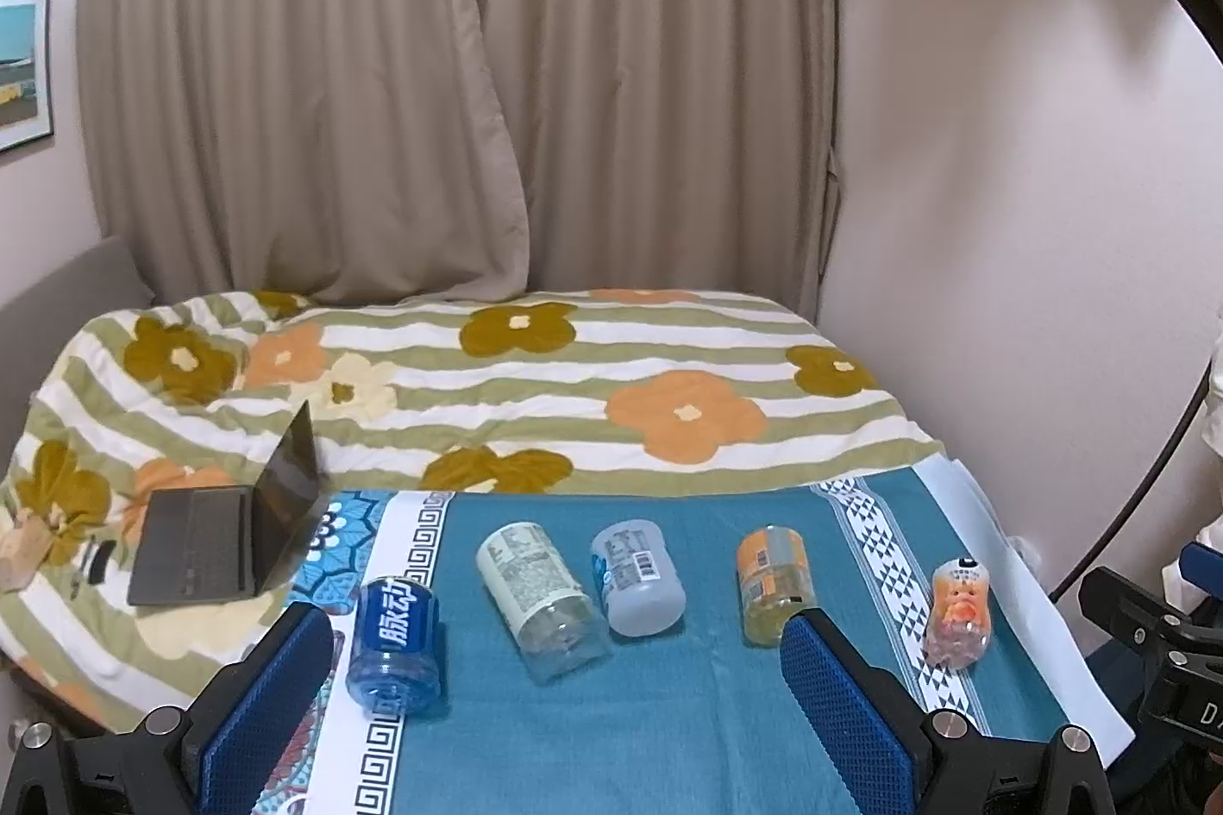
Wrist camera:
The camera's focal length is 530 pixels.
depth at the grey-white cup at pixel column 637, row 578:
37.0 centimetres.
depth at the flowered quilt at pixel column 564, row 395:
99.8 centimetres.
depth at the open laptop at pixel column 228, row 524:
75.6 centimetres.
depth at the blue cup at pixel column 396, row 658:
31.9 centimetres.
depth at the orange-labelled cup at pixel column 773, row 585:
36.3 centimetres.
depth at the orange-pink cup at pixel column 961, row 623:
31.6 centimetres.
